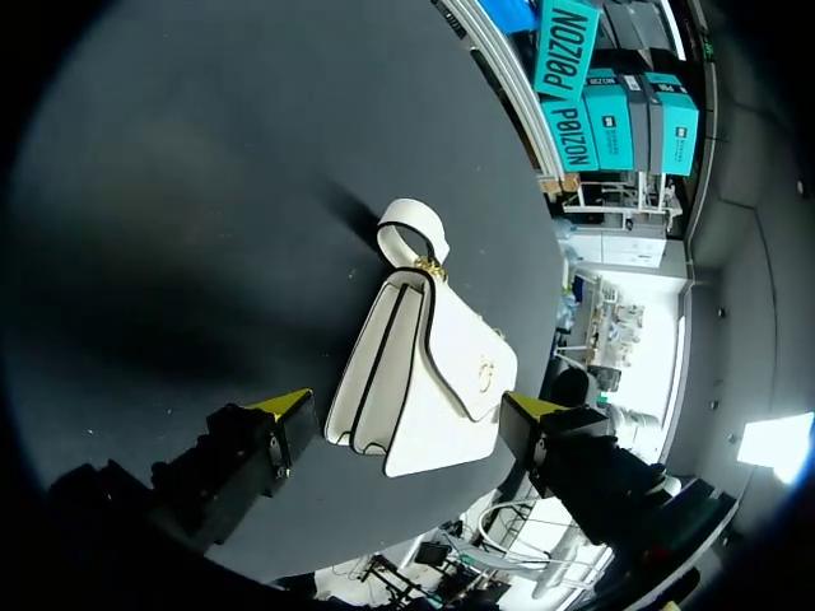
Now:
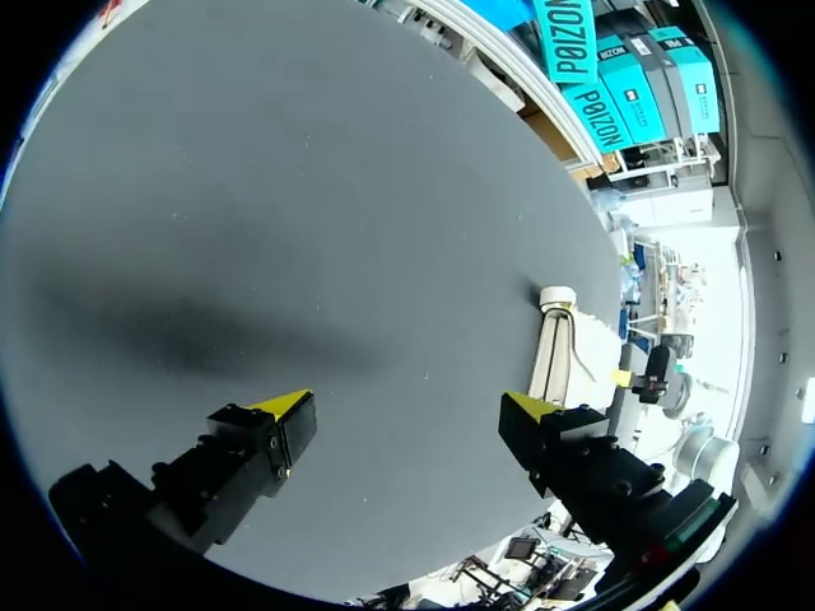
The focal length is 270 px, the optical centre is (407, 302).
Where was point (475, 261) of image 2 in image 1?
[425, 180]
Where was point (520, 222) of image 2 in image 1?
[476, 172]
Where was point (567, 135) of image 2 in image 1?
[535, 144]
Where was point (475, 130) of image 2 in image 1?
[452, 81]
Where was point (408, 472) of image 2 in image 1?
hidden
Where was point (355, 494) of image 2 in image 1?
hidden
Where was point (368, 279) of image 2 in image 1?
[311, 142]
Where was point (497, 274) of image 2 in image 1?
[445, 204]
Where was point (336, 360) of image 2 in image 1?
[247, 212]
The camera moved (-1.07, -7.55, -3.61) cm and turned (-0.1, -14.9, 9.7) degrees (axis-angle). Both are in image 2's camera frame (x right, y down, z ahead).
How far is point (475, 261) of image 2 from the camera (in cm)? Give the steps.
Match in image 1: (425, 180)
Lens distortion: too large to triangulate
Depth by eye ≈ 24.8 cm
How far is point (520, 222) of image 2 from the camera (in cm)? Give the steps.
Match in image 1: (476, 172)
Lens distortion: too large to triangulate
Depth by eye ≈ 29.6 cm
